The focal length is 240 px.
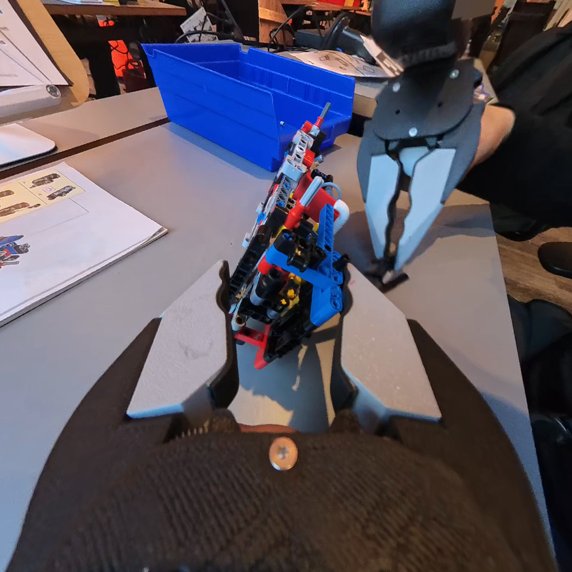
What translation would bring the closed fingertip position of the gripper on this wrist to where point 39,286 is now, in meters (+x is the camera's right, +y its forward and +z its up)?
(-0.203, 0.046, -0.015)

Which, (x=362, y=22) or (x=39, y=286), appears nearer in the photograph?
(x=39, y=286)

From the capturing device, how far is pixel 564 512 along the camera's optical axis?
0.712 feet

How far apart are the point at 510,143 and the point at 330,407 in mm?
317

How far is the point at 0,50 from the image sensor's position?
259 mm

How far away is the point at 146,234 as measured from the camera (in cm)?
25.4

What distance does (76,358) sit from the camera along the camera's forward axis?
0.17 meters

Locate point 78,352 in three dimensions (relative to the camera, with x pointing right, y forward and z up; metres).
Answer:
(-0.149, 0.173, -0.048)

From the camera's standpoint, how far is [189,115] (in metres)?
0.41

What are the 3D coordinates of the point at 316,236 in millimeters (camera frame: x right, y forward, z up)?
(18, 140, 29)

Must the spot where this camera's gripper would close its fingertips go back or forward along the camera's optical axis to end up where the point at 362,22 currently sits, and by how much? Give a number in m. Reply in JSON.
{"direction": "forward", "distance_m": 3.644}

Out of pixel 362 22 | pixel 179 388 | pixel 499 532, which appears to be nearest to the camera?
pixel 499 532

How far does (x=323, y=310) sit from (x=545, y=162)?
32.8 centimetres

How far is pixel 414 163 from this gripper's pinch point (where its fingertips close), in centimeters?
16.4

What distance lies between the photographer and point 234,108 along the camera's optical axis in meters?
0.34

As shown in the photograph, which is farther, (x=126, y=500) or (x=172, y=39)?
(x=172, y=39)

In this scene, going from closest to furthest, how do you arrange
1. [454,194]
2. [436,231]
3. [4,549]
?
1. [4,549]
2. [436,231]
3. [454,194]

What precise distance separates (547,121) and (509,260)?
5.264 ft

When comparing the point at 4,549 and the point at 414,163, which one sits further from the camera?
the point at 414,163

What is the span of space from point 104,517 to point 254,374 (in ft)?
0.46

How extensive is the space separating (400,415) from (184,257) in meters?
0.23

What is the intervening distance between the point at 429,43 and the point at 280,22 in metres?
3.92

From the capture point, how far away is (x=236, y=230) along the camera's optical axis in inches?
11.00

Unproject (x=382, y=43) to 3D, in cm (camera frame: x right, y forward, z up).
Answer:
(5.7, 14.4, 14.5)

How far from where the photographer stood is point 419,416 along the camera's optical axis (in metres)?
0.06

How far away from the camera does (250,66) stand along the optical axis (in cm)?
49.7

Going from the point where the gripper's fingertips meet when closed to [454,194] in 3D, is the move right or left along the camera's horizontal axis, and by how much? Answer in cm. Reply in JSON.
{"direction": "right", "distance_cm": 28.1}
